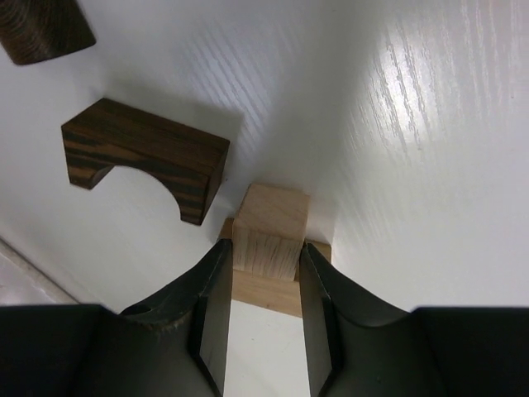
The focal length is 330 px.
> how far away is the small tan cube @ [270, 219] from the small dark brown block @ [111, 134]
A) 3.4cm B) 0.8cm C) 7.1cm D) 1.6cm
C
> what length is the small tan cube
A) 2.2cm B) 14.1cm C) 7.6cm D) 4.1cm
D
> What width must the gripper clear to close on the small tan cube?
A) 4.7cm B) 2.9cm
B
